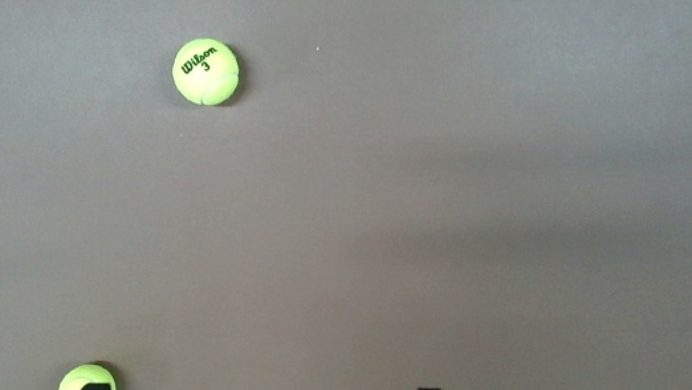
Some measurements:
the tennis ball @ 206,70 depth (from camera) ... 51.9 cm.
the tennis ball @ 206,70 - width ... 6.7 cm.
